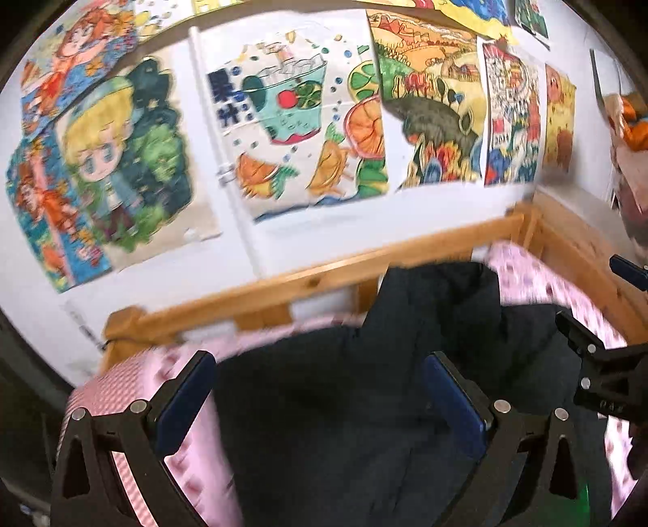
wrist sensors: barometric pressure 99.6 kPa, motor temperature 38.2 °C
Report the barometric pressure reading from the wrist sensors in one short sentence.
The barometric pressure reads 99.6 kPa.

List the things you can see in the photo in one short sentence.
I can see colourful drawings on a wall, a wooden bed with pink patterned bedding, a black garment and black gripper jaws.

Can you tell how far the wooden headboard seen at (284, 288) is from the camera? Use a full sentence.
Judging by eye, the wooden headboard seen at (284, 288) is 0.440 meters from the camera.

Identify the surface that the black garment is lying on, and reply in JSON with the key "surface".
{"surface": "bed with pink patterned bedding"}

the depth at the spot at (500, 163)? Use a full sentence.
The camera sees the spot at (500, 163) at a depth of 0.440 meters.

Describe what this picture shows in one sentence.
Black gripper jaws reach over a black garment spread on a pink patterned bed with a wooden rail, beneath a white wall covered in bright drawings.

